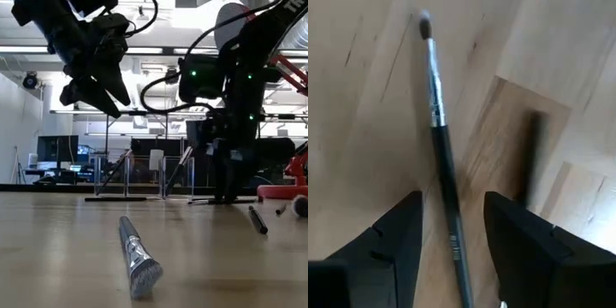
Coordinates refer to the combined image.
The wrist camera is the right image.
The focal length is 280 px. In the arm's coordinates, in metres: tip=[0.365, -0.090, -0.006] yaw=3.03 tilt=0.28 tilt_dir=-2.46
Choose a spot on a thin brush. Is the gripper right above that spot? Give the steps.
Thin brush: at (439, 146)
Going straight down, the gripper lands at: (457, 201)
Error right in the picture ≈ -0.008 m
Error up in the picture ≈ 0.022 m
Picture right, in the arm's axes = (cos(yaw), sin(yaw)) = (cos(3.03), sin(3.03)) = (-0.994, 0.111)
Picture up, in the arm's axes = (-sin(yaw), cos(yaw)) = (-0.111, -0.994)
Move = error right × picture right + error up × picture up = -0.008 × (-0.994, 0.111) + 0.022 × (-0.111, -0.994) = (0.006, -0.023) m
New position = tip + move = (0.365, -0.090) + (0.006, -0.023) = (0.371, -0.113) m
Length of the move = √(0.006² + (-0.023)²) = 0.024 m
Lined up (within 0.02 m)? 0.024 ≥ 0.02, so no
